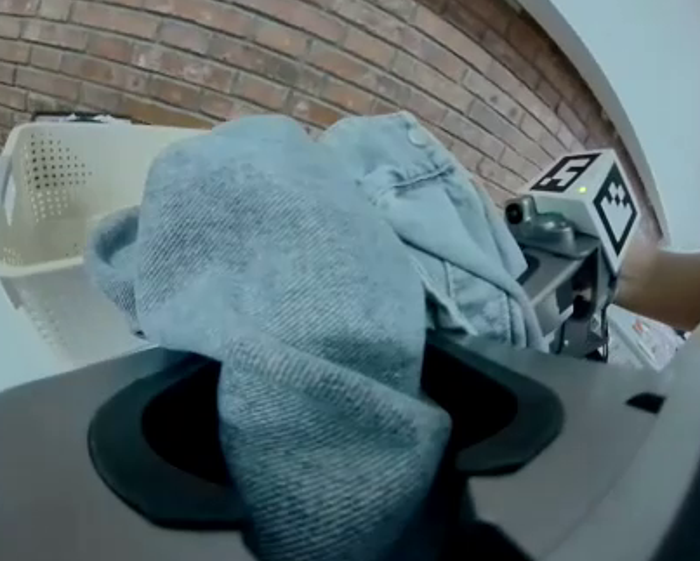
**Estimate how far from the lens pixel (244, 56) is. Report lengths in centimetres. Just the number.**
36.9

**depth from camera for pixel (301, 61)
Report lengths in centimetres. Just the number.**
40.2

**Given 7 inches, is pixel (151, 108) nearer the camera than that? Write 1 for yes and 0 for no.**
0

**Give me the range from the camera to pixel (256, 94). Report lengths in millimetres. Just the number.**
430

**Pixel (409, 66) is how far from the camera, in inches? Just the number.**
17.6

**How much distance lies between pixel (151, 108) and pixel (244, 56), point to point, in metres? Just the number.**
0.237

